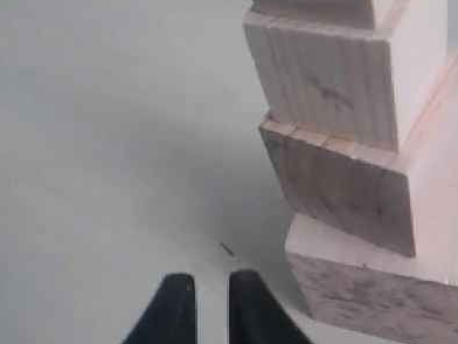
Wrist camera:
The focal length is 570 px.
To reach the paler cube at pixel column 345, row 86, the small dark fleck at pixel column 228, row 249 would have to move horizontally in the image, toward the right.
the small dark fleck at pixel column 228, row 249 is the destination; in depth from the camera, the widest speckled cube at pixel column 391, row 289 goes farther
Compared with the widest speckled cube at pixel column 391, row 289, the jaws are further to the left in the image.
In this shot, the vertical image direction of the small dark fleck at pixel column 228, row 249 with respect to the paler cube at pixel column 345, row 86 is down.
